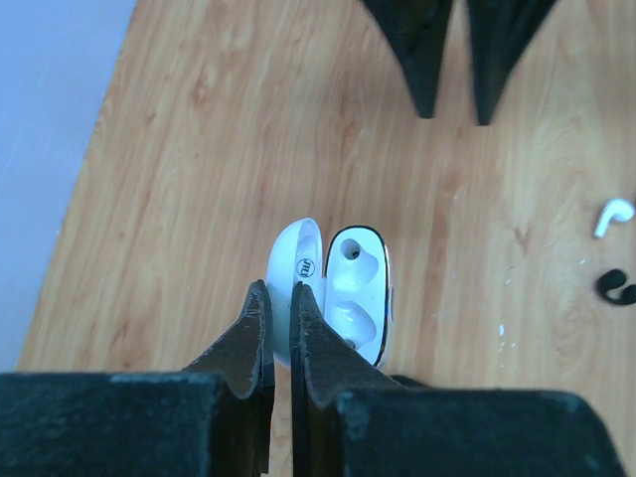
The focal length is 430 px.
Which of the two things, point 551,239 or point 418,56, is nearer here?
point 418,56

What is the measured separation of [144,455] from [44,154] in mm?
552

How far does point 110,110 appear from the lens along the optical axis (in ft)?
1.754

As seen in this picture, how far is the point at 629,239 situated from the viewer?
0.334m

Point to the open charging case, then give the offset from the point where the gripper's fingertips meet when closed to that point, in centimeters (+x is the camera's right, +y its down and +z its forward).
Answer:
(356, 289), offset (2.5, -0.1, 0.4)

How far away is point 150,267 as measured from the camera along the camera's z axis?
1.474 ft

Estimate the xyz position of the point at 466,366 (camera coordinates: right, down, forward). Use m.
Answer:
(0.114, 0.099, 0.340)

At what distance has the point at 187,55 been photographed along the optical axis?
0.523m

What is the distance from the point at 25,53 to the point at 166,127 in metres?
0.164

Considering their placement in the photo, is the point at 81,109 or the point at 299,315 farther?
the point at 81,109

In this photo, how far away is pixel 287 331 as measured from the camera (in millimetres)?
99

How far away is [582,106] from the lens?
0.372 m

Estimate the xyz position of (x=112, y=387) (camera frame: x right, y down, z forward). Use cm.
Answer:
(-1.6, 1.1, 3.2)

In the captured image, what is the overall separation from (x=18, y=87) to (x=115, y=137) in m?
0.113

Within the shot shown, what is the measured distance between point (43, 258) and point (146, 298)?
15.9 centimetres

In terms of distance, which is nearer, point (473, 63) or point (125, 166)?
point (473, 63)

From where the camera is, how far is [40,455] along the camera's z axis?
28mm

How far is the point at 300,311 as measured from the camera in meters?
0.114
